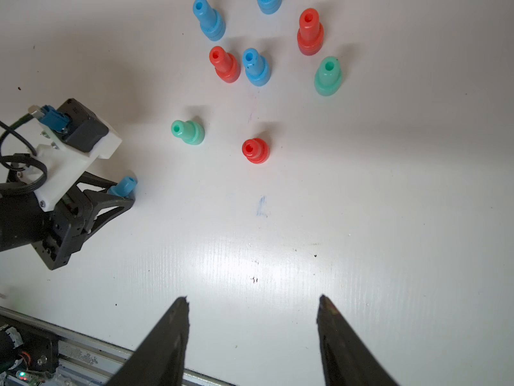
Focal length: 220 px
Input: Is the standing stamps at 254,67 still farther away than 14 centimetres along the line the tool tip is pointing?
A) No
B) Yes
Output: B
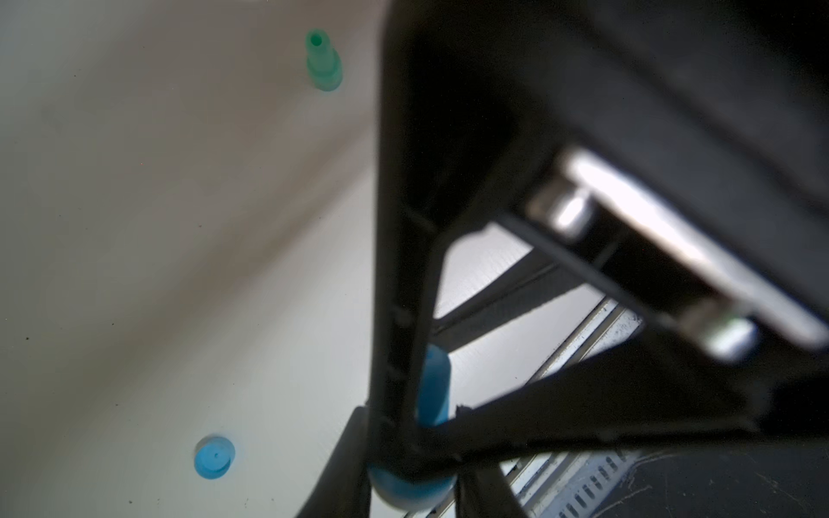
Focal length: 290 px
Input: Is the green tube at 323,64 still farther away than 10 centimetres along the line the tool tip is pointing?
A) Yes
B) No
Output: A
